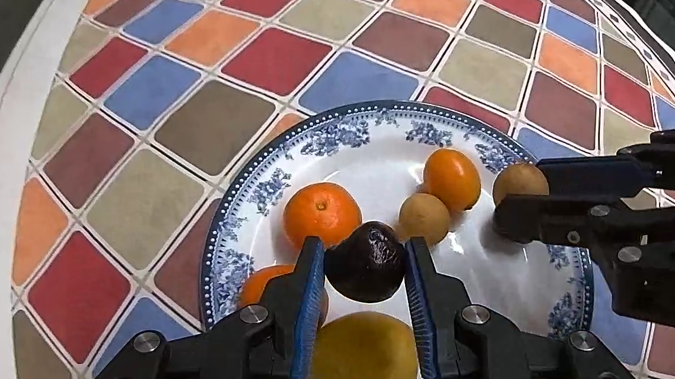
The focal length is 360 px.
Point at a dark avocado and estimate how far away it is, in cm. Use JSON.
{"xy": [366, 266], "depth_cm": 10.8}
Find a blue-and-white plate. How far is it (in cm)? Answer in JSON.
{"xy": [373, 147], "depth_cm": 22.5}
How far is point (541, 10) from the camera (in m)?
0.36
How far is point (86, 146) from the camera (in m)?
0.22
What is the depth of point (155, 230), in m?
0.19
